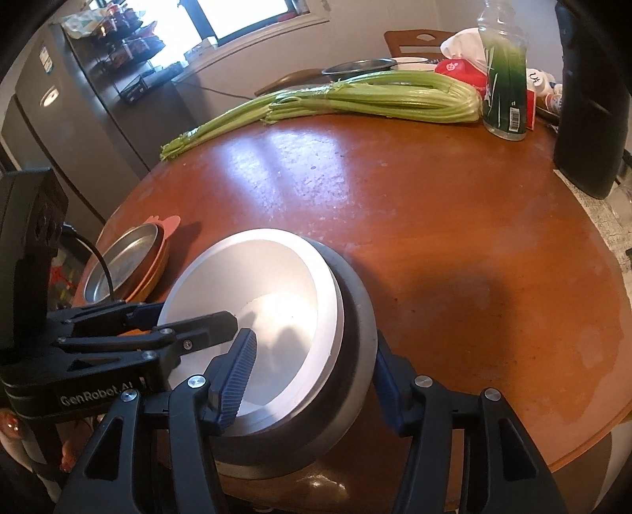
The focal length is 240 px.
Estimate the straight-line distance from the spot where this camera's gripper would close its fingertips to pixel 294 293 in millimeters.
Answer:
31

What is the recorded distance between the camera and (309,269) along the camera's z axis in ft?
0.360

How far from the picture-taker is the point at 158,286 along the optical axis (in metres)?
0.244

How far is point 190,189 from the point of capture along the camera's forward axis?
37.0 centimetres

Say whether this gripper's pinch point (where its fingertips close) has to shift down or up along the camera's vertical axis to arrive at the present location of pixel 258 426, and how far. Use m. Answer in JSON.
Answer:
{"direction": "down", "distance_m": 0.023}

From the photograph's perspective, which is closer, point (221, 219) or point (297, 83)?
point (221, 219)

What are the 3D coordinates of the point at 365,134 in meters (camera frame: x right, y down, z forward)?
(0.075, -0.189, 0.297)

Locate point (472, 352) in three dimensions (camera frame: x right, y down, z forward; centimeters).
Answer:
(9.8, 5.0, 11.9)

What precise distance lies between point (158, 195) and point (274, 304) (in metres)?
0.443

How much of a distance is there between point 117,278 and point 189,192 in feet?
0.623

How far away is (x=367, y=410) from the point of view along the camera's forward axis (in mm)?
123

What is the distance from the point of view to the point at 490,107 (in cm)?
20.0

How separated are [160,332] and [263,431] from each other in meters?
0.067

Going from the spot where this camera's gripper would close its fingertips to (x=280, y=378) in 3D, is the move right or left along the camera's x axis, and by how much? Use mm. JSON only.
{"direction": "left", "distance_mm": 19}

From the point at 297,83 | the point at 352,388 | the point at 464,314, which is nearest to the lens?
the point at 352,388

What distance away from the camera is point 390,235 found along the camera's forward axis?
0.187 meters

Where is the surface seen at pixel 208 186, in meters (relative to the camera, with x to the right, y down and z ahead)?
(-0.164, -0.134, 0.348)

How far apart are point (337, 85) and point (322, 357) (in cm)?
40.4

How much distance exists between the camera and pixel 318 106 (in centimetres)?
36.6

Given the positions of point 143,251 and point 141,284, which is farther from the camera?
point 143,251

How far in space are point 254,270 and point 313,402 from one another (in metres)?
0.088

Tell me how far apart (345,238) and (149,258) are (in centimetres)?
19.9

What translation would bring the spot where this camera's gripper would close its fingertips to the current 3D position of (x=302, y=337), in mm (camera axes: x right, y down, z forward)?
(-7, 2, 7)

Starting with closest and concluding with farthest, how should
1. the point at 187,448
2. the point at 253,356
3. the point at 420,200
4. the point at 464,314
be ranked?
the point at 187,448 → the point at 253,356 → the point at 464,314 → the point at 420,200

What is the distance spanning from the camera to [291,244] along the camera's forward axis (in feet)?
0.401

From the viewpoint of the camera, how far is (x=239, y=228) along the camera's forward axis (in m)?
0.253
